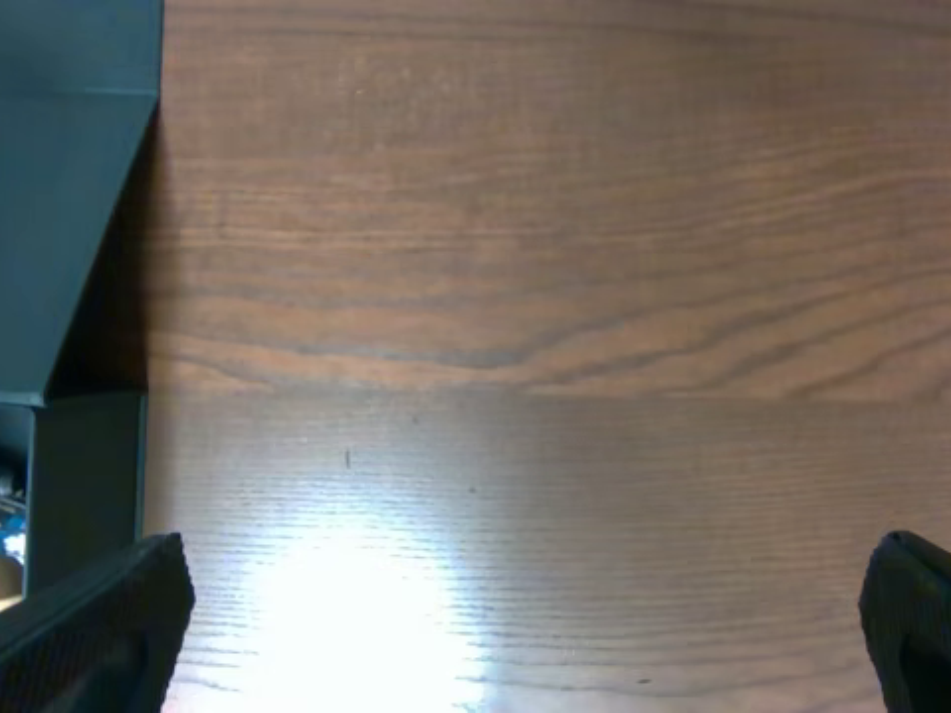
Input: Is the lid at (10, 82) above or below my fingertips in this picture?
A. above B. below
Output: A
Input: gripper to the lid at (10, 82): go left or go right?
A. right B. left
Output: B
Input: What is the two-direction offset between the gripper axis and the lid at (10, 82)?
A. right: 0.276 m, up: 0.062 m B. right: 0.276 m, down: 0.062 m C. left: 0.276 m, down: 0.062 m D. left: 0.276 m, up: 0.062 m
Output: D
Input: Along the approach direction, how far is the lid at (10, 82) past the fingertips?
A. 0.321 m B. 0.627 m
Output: A
